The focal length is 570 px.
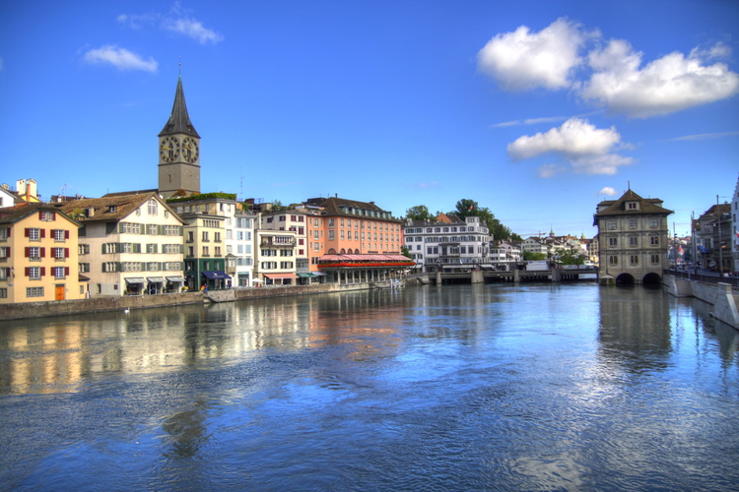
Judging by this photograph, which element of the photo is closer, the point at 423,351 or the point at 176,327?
the point at 423,351

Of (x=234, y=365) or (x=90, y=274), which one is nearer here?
(x=234, y=365)

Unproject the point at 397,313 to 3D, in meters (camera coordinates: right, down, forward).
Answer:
(2.67, 6.42, 53.84)

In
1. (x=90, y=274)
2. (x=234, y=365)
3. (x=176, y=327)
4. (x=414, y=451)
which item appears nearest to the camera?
(x=414, y=451)

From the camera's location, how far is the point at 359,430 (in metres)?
17.5

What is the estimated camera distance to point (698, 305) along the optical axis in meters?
53.1

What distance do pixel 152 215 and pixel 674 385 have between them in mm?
55760

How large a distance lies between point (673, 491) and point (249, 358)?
2078cm

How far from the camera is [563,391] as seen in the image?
21781 millimetres

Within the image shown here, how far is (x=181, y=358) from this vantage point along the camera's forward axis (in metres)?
29.3

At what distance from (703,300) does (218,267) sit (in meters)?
55.1

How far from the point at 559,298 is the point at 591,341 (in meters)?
37.1

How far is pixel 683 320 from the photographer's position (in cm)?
4250

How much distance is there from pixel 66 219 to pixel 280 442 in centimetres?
4626

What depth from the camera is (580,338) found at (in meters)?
34.7

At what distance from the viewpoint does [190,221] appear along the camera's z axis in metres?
70.8

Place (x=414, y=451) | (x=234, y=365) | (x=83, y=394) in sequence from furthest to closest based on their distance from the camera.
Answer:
(x=234, y=365)
(x=83, y=394)
(x=414, y=451)

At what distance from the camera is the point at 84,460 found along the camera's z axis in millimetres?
15633

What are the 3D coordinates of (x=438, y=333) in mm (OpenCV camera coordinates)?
(4687, 5883, 38219)

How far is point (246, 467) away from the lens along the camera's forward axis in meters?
14.9

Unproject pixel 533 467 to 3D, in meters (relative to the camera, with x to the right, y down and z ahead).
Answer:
(4.26, 5.76, 14.70)

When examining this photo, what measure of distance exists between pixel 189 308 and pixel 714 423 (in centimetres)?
5117

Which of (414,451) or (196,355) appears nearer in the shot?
(414,451)
